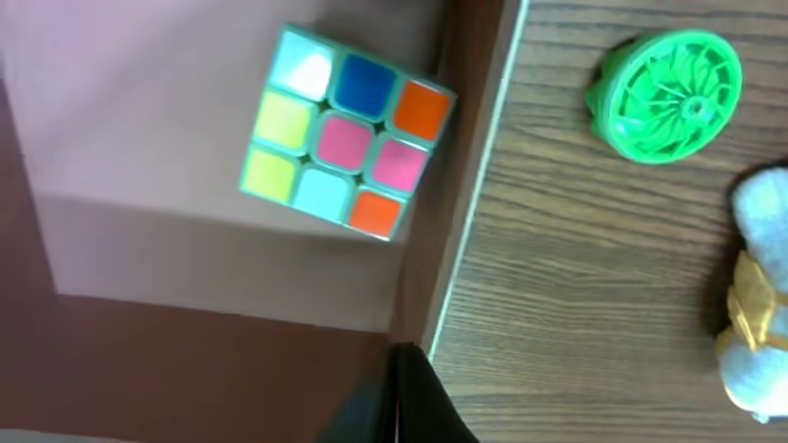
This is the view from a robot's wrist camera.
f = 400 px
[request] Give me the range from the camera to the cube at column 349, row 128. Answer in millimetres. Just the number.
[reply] 127
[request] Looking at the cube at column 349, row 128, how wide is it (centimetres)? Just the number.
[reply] 5.6
